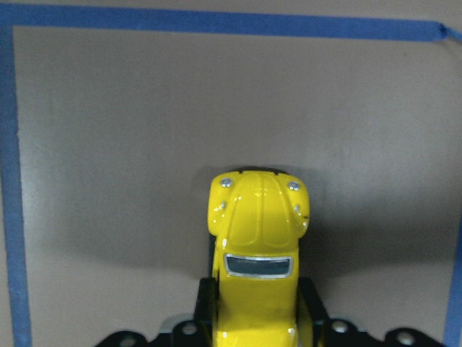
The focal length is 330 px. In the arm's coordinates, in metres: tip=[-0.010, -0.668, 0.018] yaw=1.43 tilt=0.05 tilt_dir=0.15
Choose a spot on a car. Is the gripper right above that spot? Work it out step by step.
Car: pixel (258, 206)
Going straight down, the gripper lands at: (258, 294)
Offset right in the picture ≈ 0.000 m
Offset up in the picture ≈ 0.044 m
Picture right, in the arm's axes = (cos(yaw), sin(yaw)) = (cos(1.43), sin(1.43)) = (0.140, 0.990)
Picture up, in the arm's axes = (-sin(yaw), cos(yaw)) = (-0.990, 0.140)
Move = offset right × picture right + offset up × picture up = 0.000 × (0.140, 0.990) + 0.044 × (-0.990, 0.140) = (-0.044, 0.006) m
Goal = tip + move = (-0.010, -0.668) + (-0.044, 0.006) = (-0.054, -0.662) m
Distance to move = √((-0.044)² + 0.006²) = 0.044 m
Lined up (within 0.02 m)? 0.044 ≥ 0.02, so no
